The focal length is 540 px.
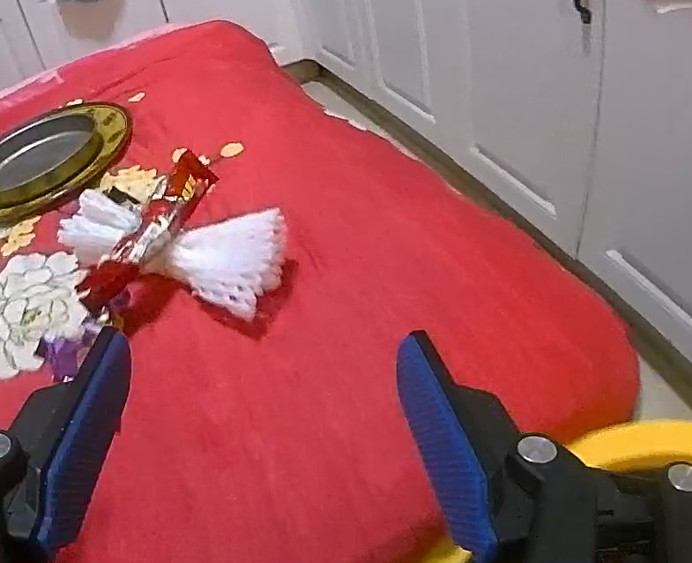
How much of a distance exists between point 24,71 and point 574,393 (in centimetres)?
164.2

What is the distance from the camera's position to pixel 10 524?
6.3 cm

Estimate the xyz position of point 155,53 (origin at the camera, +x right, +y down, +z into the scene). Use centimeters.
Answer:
(-22.0, -26.6, 56.6)

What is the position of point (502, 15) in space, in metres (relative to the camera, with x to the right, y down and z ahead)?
(0.271, -0.419, 0.782)

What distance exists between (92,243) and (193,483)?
15.6 cm

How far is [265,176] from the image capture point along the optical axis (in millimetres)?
363

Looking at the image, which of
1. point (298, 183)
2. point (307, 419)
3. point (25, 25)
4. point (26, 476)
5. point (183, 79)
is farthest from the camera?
point (25, 25)

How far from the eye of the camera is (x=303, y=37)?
1.650 metres

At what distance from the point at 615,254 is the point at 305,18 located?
1.234 meters

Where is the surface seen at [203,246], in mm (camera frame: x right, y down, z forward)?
(-78, -18, 288)

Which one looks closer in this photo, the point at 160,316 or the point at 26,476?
the point at 26,476

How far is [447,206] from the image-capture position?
32.2 cm

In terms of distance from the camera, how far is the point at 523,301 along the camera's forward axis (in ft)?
0.880

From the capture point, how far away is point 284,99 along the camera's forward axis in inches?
17.53

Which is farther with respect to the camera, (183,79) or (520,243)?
(183,79)

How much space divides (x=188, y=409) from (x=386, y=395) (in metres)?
0.092

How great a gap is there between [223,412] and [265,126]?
248 mm

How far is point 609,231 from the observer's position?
2.600ft

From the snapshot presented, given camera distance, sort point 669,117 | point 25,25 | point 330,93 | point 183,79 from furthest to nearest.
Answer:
point 330,93
point 25,25
point 669,117
point 183,79

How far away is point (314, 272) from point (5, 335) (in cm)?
19.5

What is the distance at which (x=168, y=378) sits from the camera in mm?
258

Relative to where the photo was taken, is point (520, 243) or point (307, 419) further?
point (520, 243)

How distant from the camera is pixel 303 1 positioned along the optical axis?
4.956 feet
